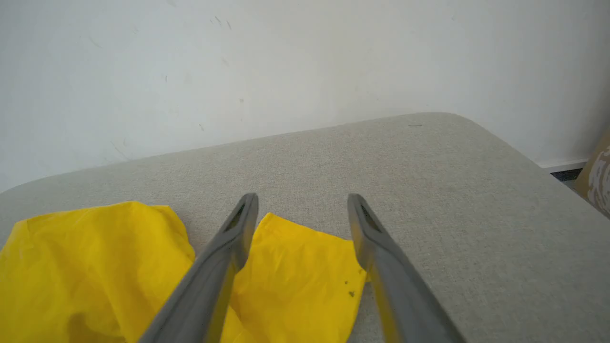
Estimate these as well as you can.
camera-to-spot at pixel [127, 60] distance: 513 mm
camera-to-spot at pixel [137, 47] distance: 498 mm
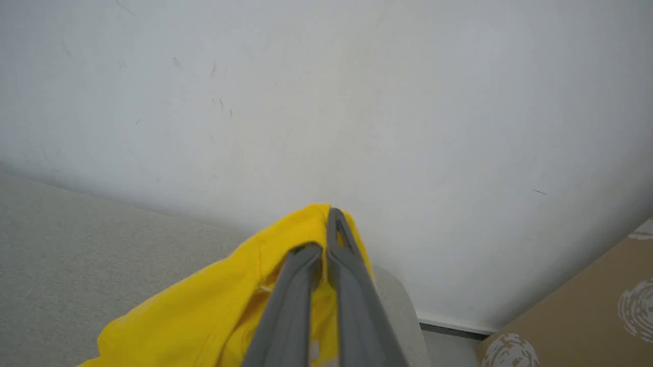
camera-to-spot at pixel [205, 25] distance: 390 mm
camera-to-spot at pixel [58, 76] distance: 444 mm
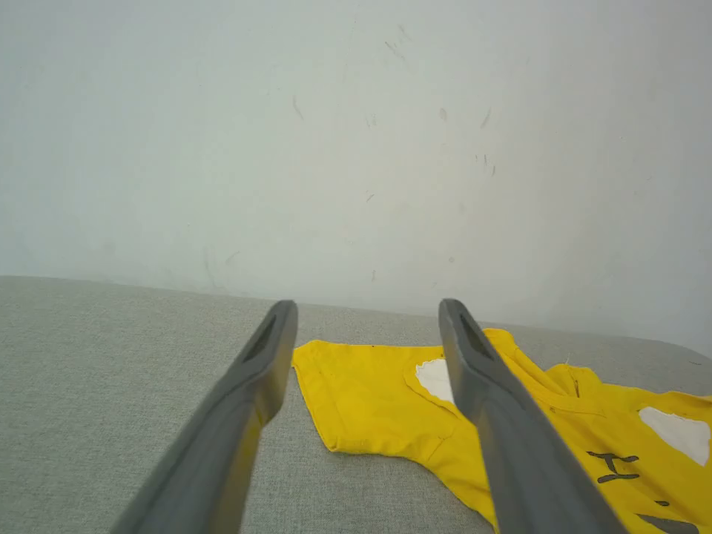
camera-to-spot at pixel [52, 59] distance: 467 mm
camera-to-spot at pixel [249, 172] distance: 538 mm
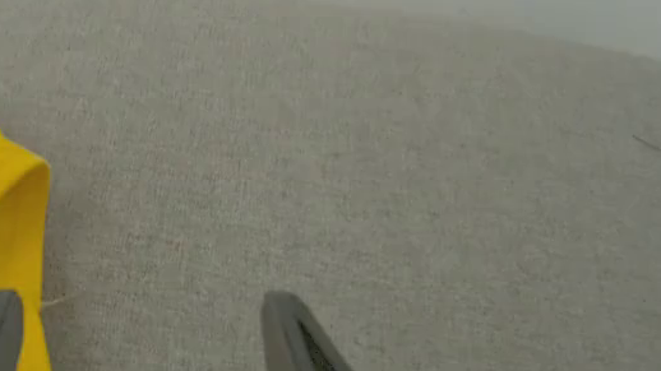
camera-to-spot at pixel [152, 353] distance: 187 mm
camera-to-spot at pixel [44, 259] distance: 194 mm
